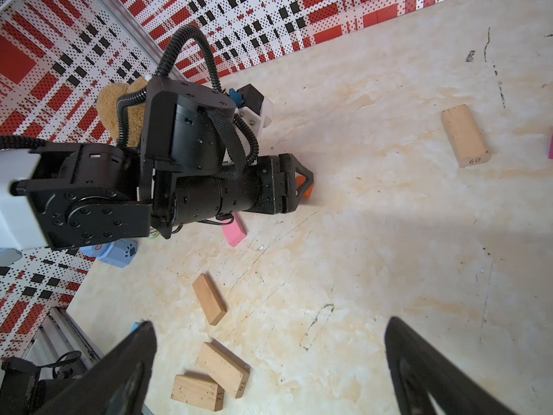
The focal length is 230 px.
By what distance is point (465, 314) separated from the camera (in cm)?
22.1

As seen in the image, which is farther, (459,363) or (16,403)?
(16,403)

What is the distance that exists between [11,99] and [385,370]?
32.67 inches

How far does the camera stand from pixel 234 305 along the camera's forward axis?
0.334 m

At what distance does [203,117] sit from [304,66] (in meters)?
0.427

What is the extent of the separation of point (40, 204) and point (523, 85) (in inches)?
19.49

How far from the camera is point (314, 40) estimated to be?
0.576 meters

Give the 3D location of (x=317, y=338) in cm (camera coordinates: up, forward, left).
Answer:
(-13.7, 26.7, -4.5)

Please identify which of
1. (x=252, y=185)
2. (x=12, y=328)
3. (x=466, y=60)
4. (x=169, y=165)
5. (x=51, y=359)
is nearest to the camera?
(x=169, y=165)

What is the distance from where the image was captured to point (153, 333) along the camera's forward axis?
9.7 cm

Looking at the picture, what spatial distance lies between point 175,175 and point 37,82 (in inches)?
24.55

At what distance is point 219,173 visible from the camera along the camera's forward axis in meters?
0.233

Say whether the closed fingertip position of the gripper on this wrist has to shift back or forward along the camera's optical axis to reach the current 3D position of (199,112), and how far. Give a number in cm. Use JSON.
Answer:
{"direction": "forward", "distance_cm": 8.3}

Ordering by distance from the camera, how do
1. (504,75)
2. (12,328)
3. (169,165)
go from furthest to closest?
(12,328) > (504,75) > (169,165)

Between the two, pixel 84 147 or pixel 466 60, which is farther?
pixel 466 60

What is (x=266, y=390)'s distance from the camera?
0.267 meters

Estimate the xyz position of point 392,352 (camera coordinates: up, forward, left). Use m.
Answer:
(-0.050, 0.089, -0.042)

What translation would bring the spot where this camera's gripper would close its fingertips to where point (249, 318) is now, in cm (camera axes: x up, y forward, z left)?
(-9.0, 21.9, 3.3)

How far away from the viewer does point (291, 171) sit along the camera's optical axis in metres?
0.285

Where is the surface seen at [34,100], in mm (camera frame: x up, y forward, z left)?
(237, 515, 573)

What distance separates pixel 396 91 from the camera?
1.212 feet

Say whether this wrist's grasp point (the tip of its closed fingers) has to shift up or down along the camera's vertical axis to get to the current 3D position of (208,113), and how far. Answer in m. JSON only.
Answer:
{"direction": "up", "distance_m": 0.119}

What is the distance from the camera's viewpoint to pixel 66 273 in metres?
0.597

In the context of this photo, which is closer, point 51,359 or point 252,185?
point 252,185

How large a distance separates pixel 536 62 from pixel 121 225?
48.6 cm

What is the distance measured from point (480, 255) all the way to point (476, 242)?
0.040 feet

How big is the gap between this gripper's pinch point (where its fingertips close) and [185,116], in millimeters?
158
